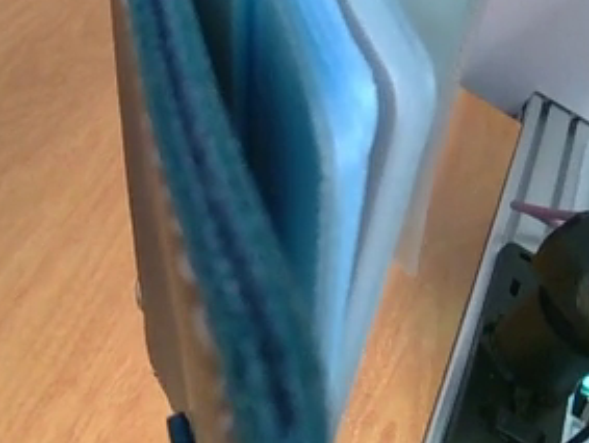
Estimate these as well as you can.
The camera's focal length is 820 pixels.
The distance between the camera and point (x=477, y=59) comes out to 76.7 cm.
The picture puts point (x=494, y=150) at a depth of 70.0 cm.
Between point (x=467, y=383) and point (x=119, y=365), the greater distance from the camera belongs to point (x=467, y=383).
The camera sees point (x=7, y=1) at a depth of 58.2 cm.
The picture puts point (x=32, y=238) at a depth of 47.1 cm.
Point (x=379, y=342) is at a depth of 52.7 cm.
